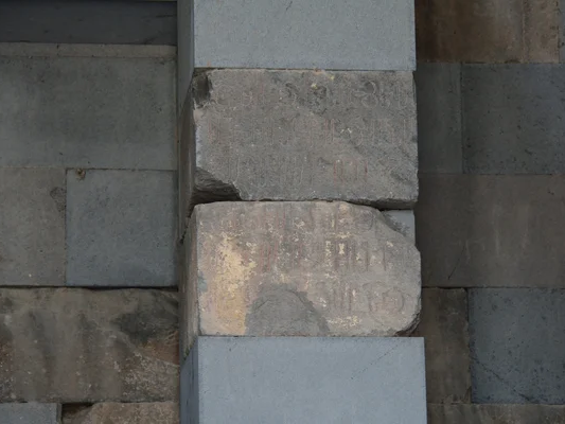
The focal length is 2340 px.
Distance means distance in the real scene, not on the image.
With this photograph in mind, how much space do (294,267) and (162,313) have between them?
1.55 meters

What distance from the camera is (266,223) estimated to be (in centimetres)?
937

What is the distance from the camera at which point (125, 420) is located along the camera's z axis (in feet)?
34.5

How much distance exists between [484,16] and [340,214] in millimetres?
2315

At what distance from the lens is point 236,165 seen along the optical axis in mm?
9427

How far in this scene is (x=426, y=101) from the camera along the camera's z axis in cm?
1119

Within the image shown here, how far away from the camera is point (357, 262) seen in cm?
938

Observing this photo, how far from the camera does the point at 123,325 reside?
10.7 meters

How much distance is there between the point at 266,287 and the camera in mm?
9261

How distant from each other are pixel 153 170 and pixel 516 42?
1.89 m

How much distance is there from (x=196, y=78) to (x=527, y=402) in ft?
7.67

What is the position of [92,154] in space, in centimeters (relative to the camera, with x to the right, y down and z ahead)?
(-89, -27, 1093)

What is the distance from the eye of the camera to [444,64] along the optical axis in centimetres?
1126

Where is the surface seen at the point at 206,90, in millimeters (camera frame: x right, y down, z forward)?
(-311, -495, 9557)

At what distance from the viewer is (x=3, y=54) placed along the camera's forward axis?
36.2 feet

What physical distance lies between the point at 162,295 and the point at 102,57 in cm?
121

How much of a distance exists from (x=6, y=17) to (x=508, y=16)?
2425 millimetres

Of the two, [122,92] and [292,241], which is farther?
[122,92]

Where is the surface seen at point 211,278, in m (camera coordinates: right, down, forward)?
(-0.28, 0.26, 9.25)

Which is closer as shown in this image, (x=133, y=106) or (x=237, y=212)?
(x=237, y=212)
